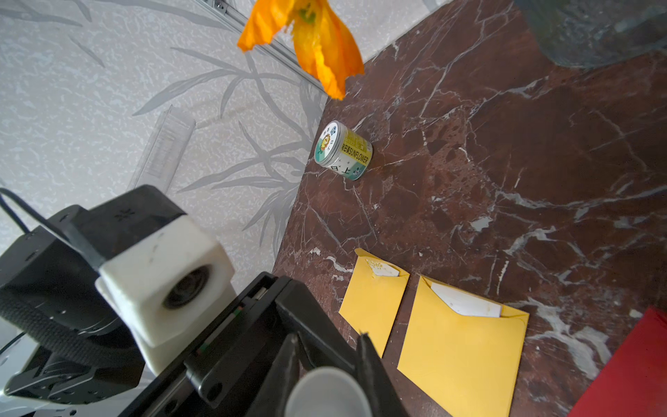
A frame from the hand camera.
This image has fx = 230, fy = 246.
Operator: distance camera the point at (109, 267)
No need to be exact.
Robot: 7 centimetres
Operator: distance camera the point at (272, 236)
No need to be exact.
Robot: 75 centimetres
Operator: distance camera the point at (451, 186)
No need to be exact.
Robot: 30 centimetres
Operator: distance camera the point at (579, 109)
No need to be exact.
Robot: 22 centimetres
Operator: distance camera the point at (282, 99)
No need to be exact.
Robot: 75 centimetres
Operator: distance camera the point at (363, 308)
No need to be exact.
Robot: 36 centimetres
